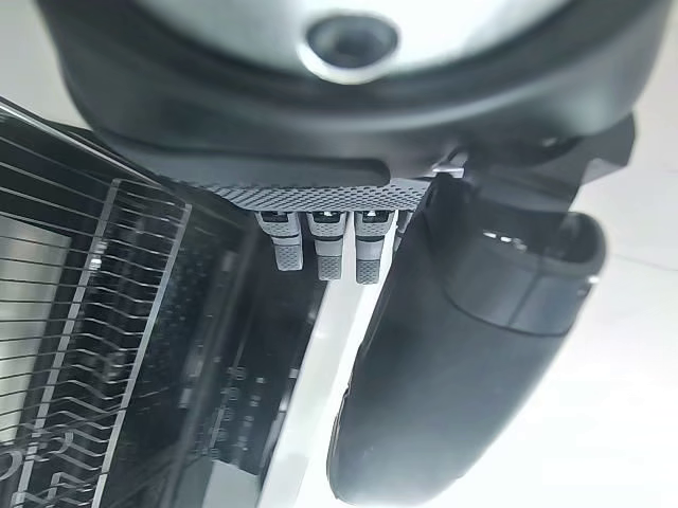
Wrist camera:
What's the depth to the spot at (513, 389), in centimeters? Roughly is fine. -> 6
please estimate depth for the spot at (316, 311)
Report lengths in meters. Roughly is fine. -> 0.36
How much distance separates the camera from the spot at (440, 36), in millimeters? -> 40
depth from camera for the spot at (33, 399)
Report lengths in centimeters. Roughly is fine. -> 39
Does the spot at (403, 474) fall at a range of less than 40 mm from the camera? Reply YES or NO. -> NO
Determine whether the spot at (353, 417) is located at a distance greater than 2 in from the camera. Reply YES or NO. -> YES
